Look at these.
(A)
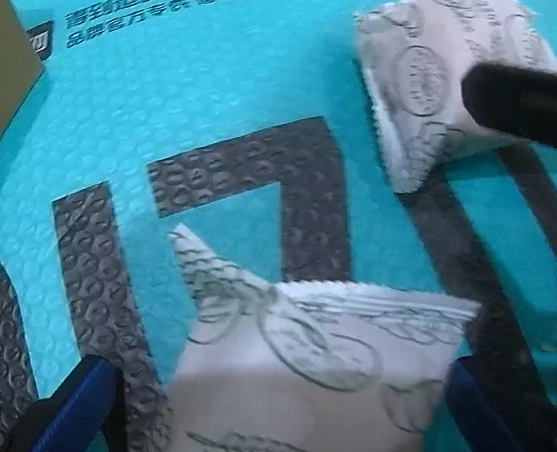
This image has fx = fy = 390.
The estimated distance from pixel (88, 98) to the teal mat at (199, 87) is 49 millimetres.
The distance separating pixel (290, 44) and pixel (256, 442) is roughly 157 millimetres.
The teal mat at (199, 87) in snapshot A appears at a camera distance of 151 millimetres.
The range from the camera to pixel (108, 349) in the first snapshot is 110 millimetres.
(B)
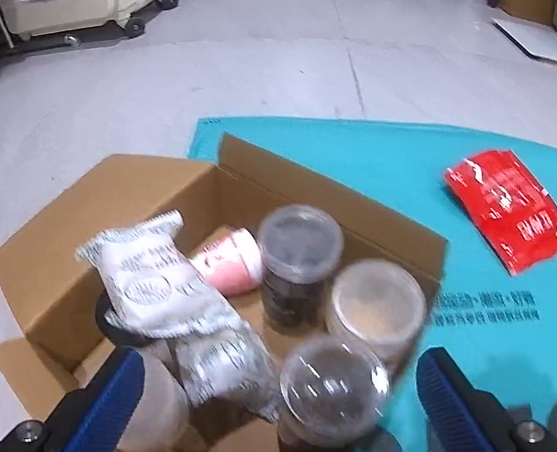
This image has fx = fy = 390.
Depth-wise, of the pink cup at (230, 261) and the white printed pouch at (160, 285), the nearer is the white printed pouch.
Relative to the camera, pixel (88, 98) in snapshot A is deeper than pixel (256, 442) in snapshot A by 83 millimetres.
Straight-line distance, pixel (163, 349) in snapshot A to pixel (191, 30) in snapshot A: 140 millimetres.
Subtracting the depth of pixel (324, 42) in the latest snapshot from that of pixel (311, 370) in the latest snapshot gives -572 millimetres.
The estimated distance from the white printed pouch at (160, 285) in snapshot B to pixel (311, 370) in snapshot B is 104 millimetres.
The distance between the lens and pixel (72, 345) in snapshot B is 293 millimetres.
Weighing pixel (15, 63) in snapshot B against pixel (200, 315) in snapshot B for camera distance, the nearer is pixel (200, 315) in snapshot B.
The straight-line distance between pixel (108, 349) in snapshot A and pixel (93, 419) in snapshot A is 28 millimetres.
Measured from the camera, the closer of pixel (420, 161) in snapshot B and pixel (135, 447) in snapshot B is pixel (135, 447) in snapshot B.
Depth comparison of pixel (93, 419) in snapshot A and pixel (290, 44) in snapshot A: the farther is pixel (290, 44) in snapshot A.
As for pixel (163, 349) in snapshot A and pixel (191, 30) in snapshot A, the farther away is pixel (191, 30) in snapshot A.
